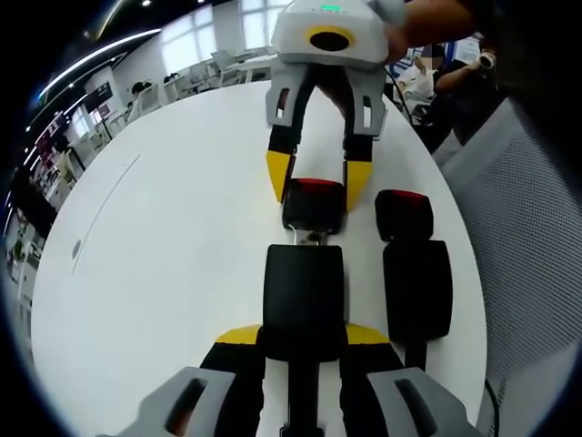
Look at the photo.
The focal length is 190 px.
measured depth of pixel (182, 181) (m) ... 0.214
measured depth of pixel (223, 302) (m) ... 0.136
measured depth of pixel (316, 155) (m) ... 0.228
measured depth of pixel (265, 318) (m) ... 0.102
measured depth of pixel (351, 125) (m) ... 0.135
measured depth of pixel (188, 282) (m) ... 0.144
